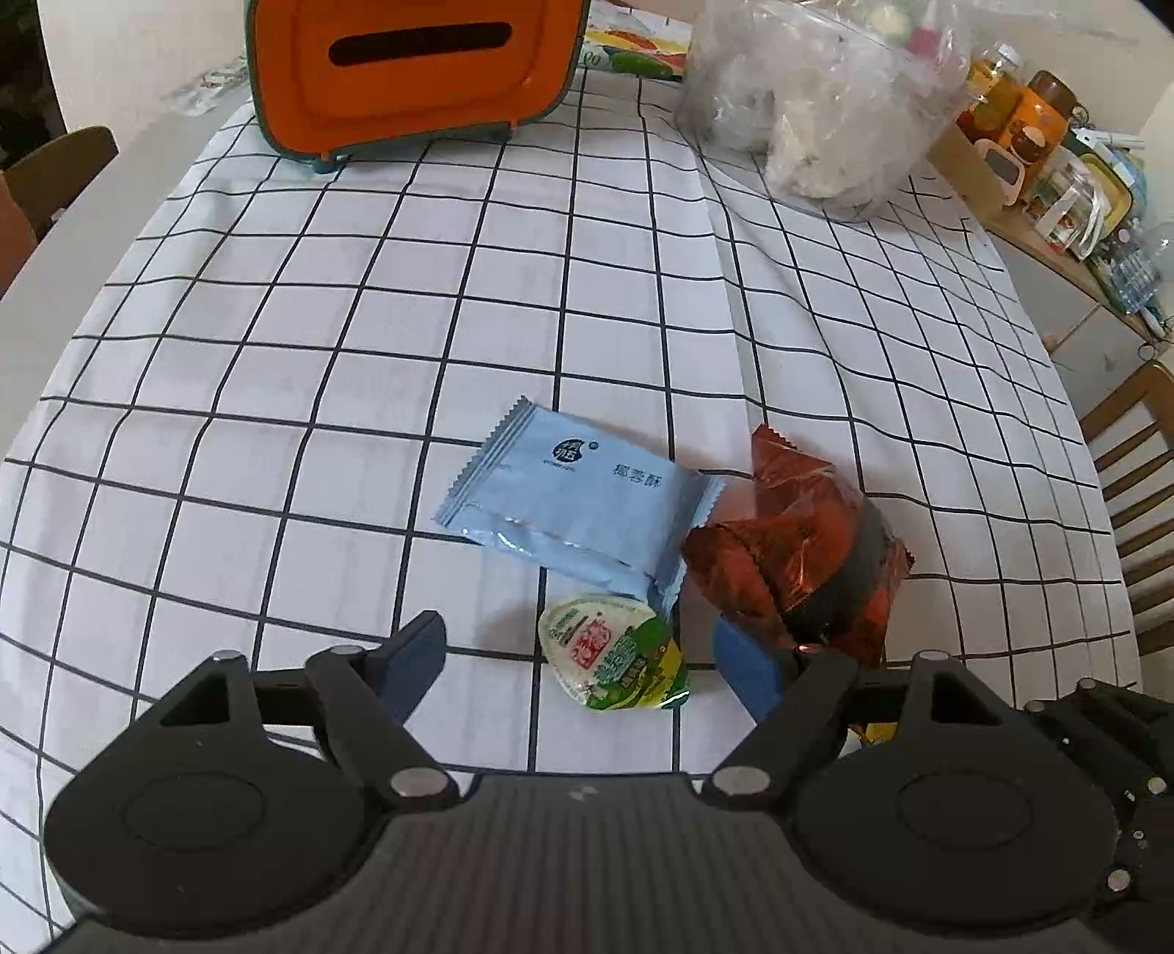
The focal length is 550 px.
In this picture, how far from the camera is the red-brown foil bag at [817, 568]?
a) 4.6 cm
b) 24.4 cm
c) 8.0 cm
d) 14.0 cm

d)

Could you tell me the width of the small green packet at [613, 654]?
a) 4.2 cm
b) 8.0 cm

a)

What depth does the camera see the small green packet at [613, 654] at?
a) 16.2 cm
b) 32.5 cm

a)

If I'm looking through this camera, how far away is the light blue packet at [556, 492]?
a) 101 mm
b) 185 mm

b)

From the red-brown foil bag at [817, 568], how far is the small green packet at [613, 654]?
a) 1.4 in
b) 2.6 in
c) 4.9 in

b)

